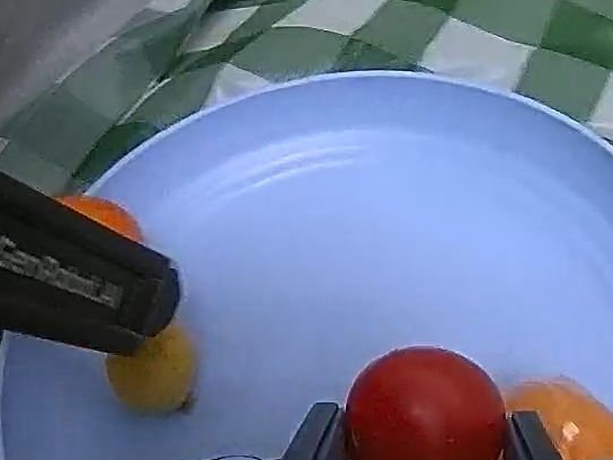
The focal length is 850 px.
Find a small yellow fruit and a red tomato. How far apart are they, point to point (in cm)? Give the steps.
Small yellow fruit: at (154, 382), depth ≈ 21.5 cm
Red tomato: at (424, 418), depth ≈ 12.9 cm
Difference in the image plane ≈ 7.3 cm
Depth difference = 21.5 - 12.9 = 8.6 cm
Straight-line distance = √(difference in the image plane² + depth difference²) = √(7.3² + 8.6²) = 11.3 cm
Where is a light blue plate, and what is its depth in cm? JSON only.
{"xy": [336, 220], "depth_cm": 26.1}
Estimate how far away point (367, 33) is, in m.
0.290
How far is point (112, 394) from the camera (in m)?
0.226
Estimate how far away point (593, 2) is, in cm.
31.1
